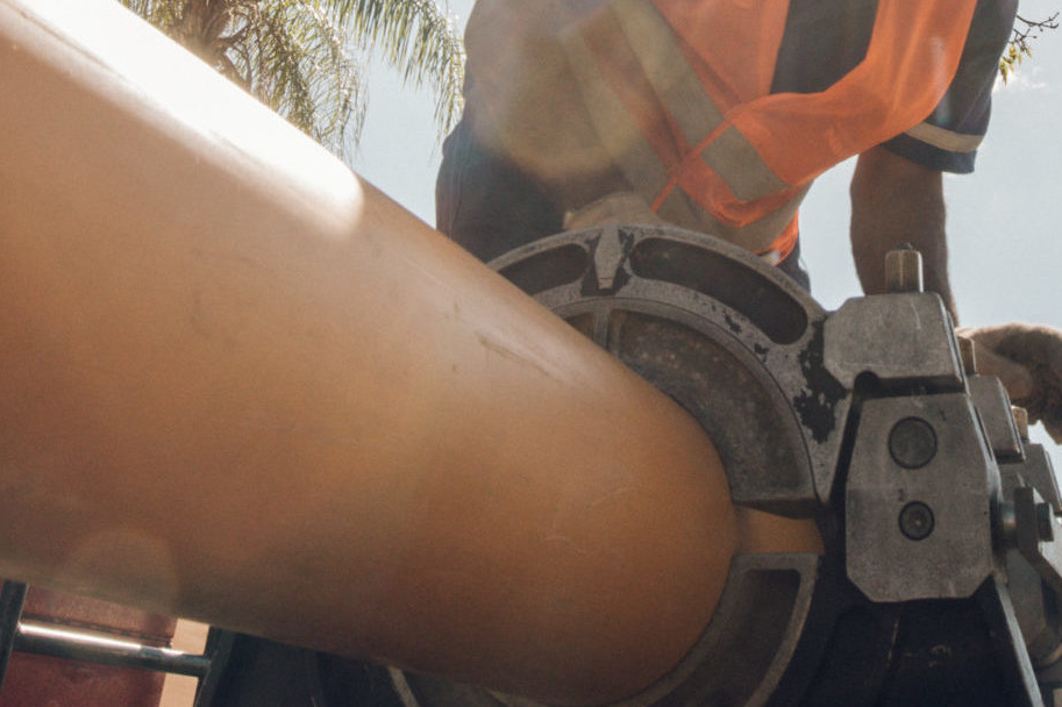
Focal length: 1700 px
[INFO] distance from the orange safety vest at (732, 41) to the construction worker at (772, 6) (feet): 0.2
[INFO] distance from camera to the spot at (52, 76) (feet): 2.4
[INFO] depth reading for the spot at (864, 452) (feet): 3.3
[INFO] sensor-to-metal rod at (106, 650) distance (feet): 5.6
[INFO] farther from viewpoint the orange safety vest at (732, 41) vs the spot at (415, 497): orange safety vest at (732, 41)
